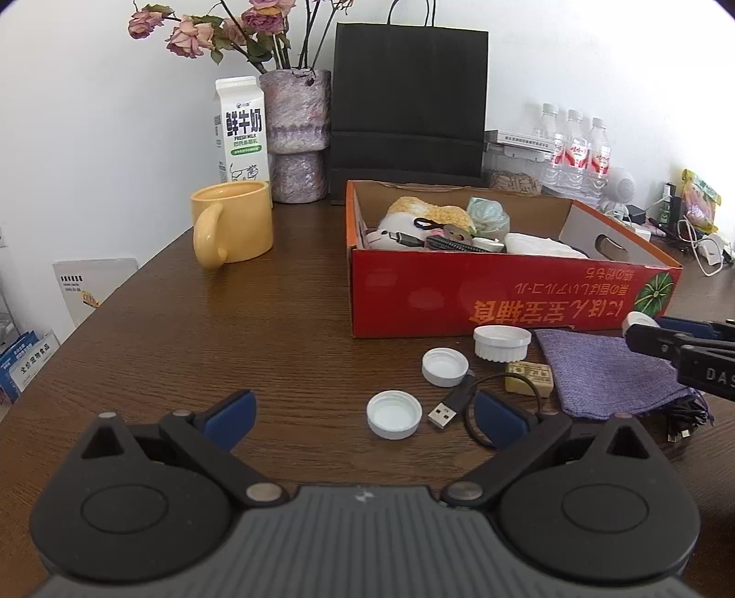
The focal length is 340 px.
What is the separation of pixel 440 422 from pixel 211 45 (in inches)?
22.44

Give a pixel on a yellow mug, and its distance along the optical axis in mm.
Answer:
(232, 223), 339 mm

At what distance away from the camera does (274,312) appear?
0.282 m

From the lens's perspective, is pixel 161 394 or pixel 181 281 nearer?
pixel 161 394

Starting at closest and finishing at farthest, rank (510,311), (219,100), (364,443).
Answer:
(364,443)
(510,311)
(219,100)

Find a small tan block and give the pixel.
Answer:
(528,378)

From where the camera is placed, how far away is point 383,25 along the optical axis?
16.56 inches

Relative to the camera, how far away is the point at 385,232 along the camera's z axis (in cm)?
32.5

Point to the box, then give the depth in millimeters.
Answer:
(506, 295), 233 millimeters

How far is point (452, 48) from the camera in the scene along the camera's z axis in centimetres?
42.5

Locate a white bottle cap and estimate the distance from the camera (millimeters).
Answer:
(394, 414), 181 millimeters

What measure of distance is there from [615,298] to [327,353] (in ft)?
0.812

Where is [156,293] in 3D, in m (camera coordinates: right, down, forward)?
(-0.217, -0.015, 0.310)

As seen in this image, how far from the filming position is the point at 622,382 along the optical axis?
0.200 m

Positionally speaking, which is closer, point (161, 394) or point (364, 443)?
point (364, 443)

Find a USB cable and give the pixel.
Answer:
(448, 414)

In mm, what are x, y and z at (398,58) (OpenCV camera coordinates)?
(53, -402, 446)

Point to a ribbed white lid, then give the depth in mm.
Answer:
(502, 343), 208 mm

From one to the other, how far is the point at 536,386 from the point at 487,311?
0.069 m

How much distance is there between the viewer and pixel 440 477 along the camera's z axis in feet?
0.509

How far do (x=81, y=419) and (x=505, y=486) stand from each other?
24.9cm

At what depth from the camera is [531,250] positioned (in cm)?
28.1

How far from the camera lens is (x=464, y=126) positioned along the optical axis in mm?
490
